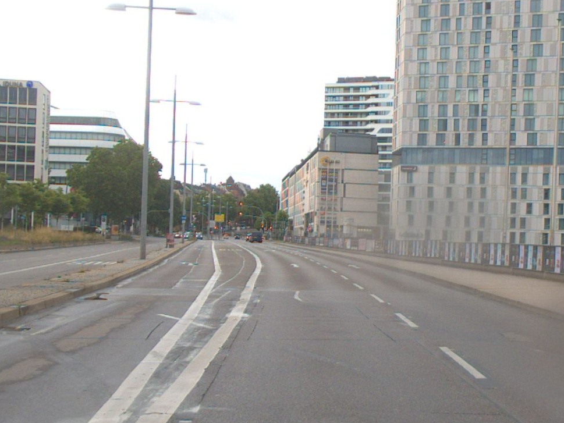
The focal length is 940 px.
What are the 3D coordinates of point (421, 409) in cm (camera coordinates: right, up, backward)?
(125, -169, -832)

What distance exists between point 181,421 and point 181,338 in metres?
6.31

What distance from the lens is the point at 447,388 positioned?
31.3 ft

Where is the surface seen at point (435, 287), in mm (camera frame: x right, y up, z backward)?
(4701, -2203, -28441)

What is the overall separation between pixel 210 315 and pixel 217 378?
7.46 m

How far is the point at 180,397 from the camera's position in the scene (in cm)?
884

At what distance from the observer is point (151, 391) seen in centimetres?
922

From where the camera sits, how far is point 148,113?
161 ft

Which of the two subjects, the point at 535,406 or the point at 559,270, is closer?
the point at 535,406

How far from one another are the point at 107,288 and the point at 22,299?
271 inches

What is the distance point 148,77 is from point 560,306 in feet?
110

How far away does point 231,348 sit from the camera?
497 inches

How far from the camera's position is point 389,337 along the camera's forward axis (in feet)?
46.7

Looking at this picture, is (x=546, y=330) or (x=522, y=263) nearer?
(x=546, y=330)

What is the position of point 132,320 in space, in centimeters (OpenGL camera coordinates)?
(-259, -181, -1654)

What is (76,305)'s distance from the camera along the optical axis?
19748mm

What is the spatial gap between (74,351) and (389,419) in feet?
18.6

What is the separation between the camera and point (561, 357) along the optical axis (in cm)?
1183

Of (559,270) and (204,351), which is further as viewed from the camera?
(559,270)

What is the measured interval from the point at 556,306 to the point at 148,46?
111 ft

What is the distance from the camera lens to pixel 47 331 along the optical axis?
1481 centimetres

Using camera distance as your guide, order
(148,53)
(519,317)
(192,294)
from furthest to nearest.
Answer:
(148,53)
(192,294)
(519,317)

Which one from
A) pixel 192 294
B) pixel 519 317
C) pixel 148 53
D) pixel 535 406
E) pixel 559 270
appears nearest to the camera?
pixel 535 406
